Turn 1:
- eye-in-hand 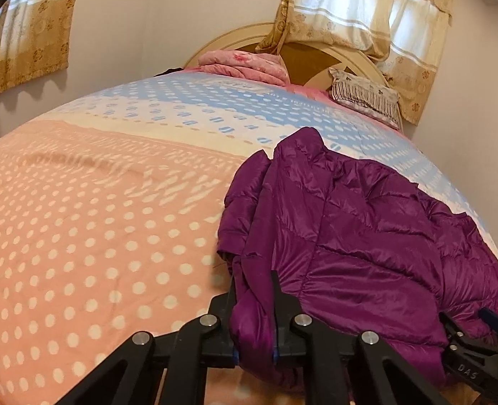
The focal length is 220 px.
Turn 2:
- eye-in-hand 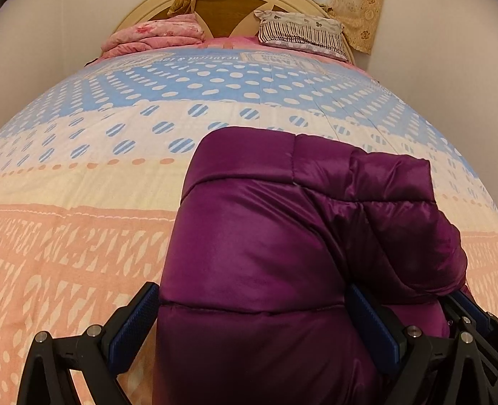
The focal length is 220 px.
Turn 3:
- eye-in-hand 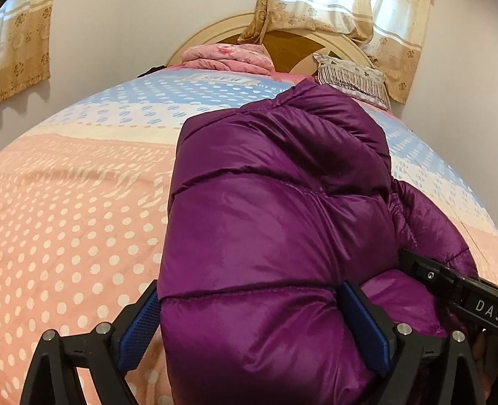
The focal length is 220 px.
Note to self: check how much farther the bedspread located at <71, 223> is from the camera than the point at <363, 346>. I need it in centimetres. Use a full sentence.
From the viewpoint, the bedspread located at <71, 223> is farther than the point at <363, 346> by approximately 10.4 centimetres.

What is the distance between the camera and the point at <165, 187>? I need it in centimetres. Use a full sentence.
From where the picture was taken, the point at <165, 187> is about 23.3 centimetres away.

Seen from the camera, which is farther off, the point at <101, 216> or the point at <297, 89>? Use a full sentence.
Measured from the camera, the farther of the point at <101, 216> and the point at <297, 89> is the point at <101, 216>.

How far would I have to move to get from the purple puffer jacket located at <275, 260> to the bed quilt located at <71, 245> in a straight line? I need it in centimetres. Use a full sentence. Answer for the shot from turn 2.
The straight-line distance between the purple puffer jacket located at <275, 260> and the bed quilt located at <71, 245> is 16.0 centimetres.

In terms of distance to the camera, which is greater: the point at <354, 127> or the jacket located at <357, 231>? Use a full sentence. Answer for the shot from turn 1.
As for the point at <354, 127> and the jacket located at <357, 231>, the farther away is the point at <354, 127>.

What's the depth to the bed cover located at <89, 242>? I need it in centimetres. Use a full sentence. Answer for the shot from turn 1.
The camera sees the bed cover located at <89, 242> at a depth of 15.4 centimetres.

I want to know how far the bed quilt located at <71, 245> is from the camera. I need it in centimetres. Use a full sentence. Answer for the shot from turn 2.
The camera is separated from the bed quilt located at <71, 245> by 13.2 centimetres.

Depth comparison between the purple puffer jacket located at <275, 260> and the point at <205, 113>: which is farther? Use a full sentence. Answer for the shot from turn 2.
In terms of distance to the camera, between the purple puffer jacket located at <275, 260> and the point at <205, 113> the larger belongs to the point at <205, 113>.

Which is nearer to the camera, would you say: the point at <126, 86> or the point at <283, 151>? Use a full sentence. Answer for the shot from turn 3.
Between the point at <126, 86> and the point at <283, 151>, the one more in the foreground is the point at <283, 151>.

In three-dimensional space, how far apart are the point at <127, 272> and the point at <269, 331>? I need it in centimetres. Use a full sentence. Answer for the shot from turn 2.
A straight line from the point at <127, 272> to the point at <269, 331> would be 10.5 centimetres long.

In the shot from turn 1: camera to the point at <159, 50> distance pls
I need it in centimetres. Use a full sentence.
Relative to the camera, the point at <159, 50> sits at a depth of 164.7 centimetres.

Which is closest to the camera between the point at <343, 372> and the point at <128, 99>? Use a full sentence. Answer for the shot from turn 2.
Between the point at <343, 372> and the point at <128, 99>, the one closer to the camera is the point at <343, 372>.

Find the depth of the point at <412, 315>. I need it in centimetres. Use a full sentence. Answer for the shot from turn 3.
The point at <412, 315> sits 8.1 centimetres from the camera.

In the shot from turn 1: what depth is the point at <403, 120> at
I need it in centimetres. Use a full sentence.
From the lens, the point at <403, 120> is about 147.6 centimetres away.

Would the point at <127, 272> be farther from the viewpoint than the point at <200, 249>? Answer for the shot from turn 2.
yes

